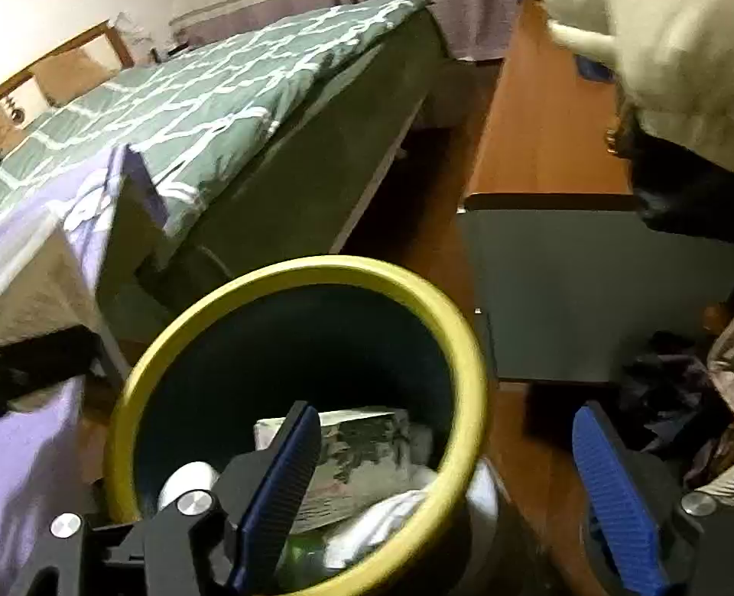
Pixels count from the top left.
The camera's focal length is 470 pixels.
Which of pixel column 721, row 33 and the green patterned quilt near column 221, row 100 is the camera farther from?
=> the green patterned quilt near column 221, row 100
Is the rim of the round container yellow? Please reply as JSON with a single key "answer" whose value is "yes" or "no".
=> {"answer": "yes"}
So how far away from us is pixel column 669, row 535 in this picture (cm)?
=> about 6.0 cm
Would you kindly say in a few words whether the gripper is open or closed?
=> It is open
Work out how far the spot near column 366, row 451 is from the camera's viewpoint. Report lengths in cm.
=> about 32.2 cm
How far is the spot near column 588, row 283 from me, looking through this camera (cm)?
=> about 57.6 cm
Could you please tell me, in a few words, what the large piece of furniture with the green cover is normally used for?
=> Sleeping or resting
